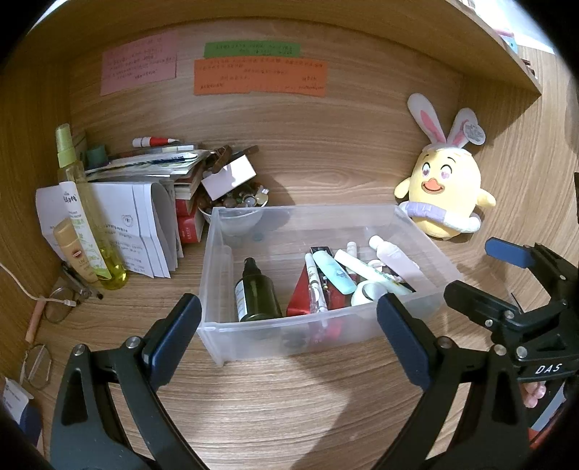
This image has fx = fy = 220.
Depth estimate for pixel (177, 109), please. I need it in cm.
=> 27.8 cm
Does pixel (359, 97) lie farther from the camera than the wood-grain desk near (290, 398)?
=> Yes
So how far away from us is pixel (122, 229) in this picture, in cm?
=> 21.2 cm
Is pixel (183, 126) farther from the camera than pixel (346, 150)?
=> No
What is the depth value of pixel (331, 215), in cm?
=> 29.1 cm
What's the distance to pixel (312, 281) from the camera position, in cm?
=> 23.0 cm
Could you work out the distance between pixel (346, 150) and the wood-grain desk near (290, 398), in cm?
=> 38.1 cm
